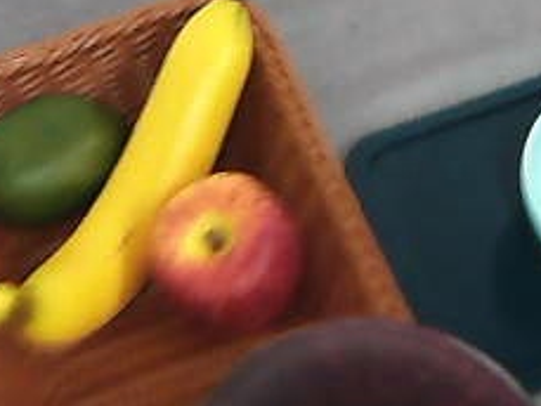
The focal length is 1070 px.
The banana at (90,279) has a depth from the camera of 48 centimeters.
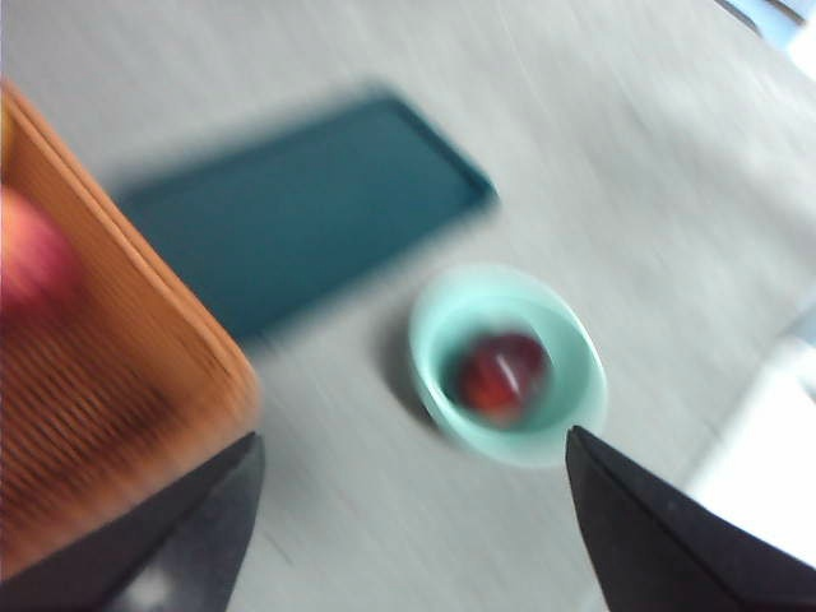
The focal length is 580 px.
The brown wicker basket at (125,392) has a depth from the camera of 33 centimeters.
